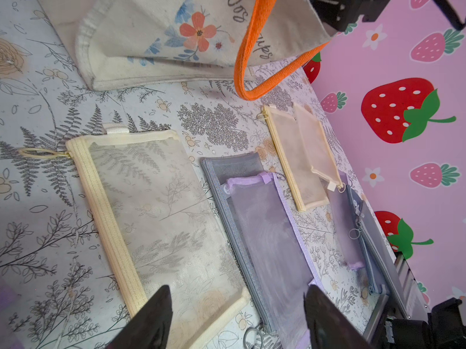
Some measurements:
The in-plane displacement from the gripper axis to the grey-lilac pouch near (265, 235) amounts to 35 mm right and 114 mm down.
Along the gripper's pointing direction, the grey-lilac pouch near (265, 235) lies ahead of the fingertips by 166 mm.
